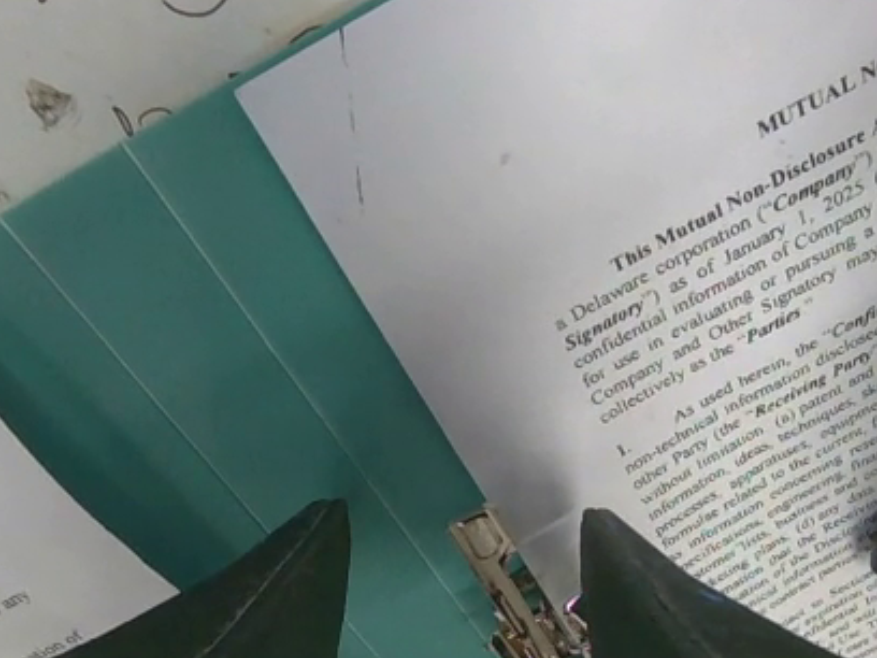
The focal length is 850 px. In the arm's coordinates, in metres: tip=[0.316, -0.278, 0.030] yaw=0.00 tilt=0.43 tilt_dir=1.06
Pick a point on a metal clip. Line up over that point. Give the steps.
Metal clip: pixel (540, 639)
Where the gripper would land: (450, 495)
Error right in the picture ≈ 0.018 m
Error up in the picture ≈ -0.035 m
Picture right, in the arm's axes = (cos(yaw), sin(yaw)) = (cos(0.00), sin(0.00)) = (1.000, 0.000)
Picture up, in the arm's axes = (-sin(yaw), cos(yaw)) = (0.000, 1.000)
Move = error right × picture right + error up × picture up = 0.018 × (1.000, 0.000) + (-0.035) × (0.000, 1.000) = (0.018, -0.035) m
New position = tip + move = (0.316, -0.278) + (0.018, -0.035) = (0.334, -0.313) m
Distance to move = √(0.018² + (-0.035)²) = 0.039 m
Lined up to begin with (within 0.02 m)? 0.039 ≥ 0.02, so no
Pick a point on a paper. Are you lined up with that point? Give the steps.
Paper: pixel (746, 216)
Where the gripper would land: (450, 495)
Error right in the picture ≈ 0.050 m
Error up in the picture ≈ 0.051 m
Picture right, in the arm's axes = (cos(yaw), sin(yaw)) = (cos(0.00), sin(0.00)) = (1.000, 0.000)
Picture up, in the arm's axes = (-sin(yaw), cos(yaw)) = (0.000, 1.000)
Move = error right × picture right + error up × picture up = 0.050 × (1.000, 0.000) + 0.051 × (0.000, 1.000) = (0.050, 0.051) m
New position = tip + move = (0.316, -0.278) + (0.050, 0.051) = (0.366, -0.227) m
Distance to move = √(0.050² + 0.051²) = 0.071 m
Lined up (within 0.02 m)? 0.071 ≥ 0.02, so no
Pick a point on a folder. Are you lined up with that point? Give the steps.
Folder: pixel (157, 323)
Where the gripper would land: (450, 495)
Error right in the picture ≈ -0.046 m
Error up in the picture ≈ 0.038 m
Picture right, in the arm's axes = (cos(yaw), sin(yaw)) = (cos(0.00), sin(0.00)) = (1.000, 0.000)
Picture up, in the arm's axes = (-sin(yaw), cos(yaw)) = (0.000, 1.000)
Move = error right × picture right + error up × picture up = -0.046 × (1.000, 0.000) + 0.038 × (0.000, 1.000) = (-0.046, 0.038) m
New position = tip + move = (0.316, -0.278) + (-0.046, 0.038) = (0.270, -0.240) m
Distance to move = √((-0.046)² + 0.038²) = 0.060 m
Lined up (within 0.02 m)? 0.060 ≥ 0.02, so no
